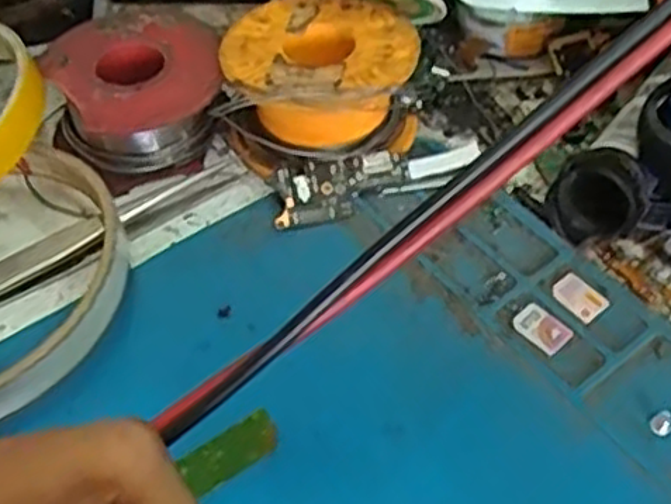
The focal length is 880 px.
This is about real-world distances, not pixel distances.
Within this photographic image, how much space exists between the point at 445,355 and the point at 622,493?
0.047 m

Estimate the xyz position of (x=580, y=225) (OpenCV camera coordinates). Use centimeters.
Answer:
(6.1, -0.7, 22.0)

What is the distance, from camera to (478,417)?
196mm

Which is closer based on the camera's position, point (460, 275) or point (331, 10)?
point (460, 275)

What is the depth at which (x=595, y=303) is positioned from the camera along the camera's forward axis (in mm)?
214

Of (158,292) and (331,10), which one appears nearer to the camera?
(158,292)

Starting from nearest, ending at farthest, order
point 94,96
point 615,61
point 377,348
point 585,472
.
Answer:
point 615,61 → point 585,472 → point 377,348 → point 94,96

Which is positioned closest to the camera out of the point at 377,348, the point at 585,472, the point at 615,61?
the point at 615,61

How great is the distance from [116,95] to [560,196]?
118mm

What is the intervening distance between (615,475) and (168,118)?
13.7 centimetres

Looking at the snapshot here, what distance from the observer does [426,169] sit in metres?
0.240

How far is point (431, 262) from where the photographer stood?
22.4cm

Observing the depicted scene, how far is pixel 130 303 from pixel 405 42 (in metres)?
0.099

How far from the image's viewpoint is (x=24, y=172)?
0.238m

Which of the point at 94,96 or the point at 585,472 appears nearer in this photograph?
the point at 585,472

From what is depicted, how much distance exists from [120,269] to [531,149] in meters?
0.101

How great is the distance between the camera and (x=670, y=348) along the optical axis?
0.205 meters

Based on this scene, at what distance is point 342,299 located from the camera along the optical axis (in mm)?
165

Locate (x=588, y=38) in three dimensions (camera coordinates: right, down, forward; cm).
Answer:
(7.8, -6.5, 26.6)

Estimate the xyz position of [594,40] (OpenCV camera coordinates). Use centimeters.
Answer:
(7.9, -6.5, 26.6)

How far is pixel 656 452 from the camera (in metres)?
0.190

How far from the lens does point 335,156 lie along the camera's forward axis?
0.235m

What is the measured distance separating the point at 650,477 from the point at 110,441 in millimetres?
112
